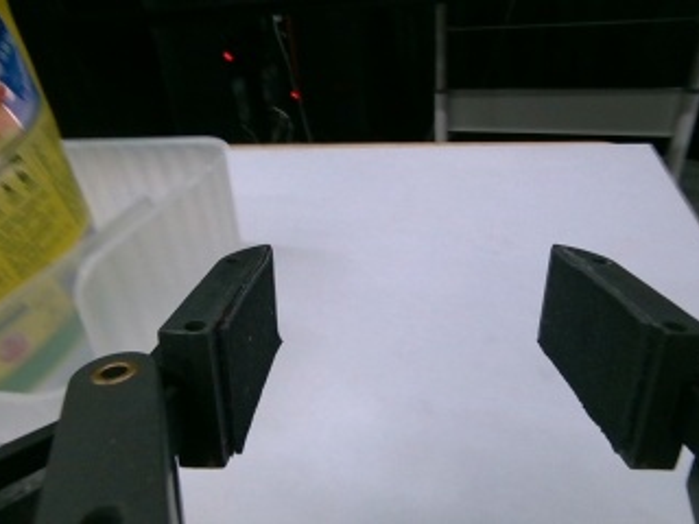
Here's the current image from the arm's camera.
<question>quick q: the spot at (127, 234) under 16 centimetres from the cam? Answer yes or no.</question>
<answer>no</answer>
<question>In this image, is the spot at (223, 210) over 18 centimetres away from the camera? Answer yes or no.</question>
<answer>yes</answer>
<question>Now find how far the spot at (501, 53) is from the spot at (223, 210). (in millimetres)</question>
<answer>~1573 millimetres</answer>
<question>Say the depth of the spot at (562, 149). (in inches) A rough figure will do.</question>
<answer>~16 inches</answer>
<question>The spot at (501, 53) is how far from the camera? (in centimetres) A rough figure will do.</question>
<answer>~157 centimetres</answer>
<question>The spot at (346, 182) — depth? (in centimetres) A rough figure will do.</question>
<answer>~41 centimetres</answer>
